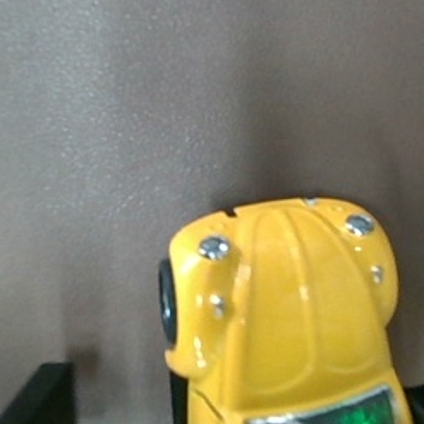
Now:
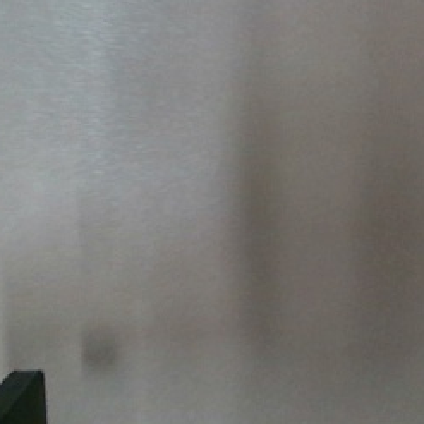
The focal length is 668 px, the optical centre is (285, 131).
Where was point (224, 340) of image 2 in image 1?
[136, 350]
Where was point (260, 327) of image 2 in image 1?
hidden
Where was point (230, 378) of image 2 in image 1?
[146, 393]
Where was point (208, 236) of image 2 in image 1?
[111, 232]
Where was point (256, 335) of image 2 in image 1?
hidden
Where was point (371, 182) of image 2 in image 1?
[295, 164]
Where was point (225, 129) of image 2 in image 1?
[123, 110]
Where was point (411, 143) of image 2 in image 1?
[339, 117]
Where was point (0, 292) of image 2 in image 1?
out of view
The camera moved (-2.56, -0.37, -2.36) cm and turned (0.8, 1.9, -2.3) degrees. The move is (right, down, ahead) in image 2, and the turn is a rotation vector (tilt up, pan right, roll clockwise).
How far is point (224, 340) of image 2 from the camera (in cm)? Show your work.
In image 1: (136, 350)
Lens distortion: small
Without the rotation = (136, 350) rotated by (-0.8, -1.9, 2.3) degrees = (103, 356)
Parallax in x = 103 − 224 = -121 px
Pixels from centre = 103 − 285 = -182 px
Depth = (focal length × move right − pixels from centre × move ahead) / parallax = (668 × (-2.56) − (-182) × (-2.36)) / (-121) = (-1710.08 − 429.52) / (-121) = -2139.6 / (-121) = 17.7 cm
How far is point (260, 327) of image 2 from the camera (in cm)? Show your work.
In image 1: hidden, so can't triangulate
Depth ≈ 17.7 cm
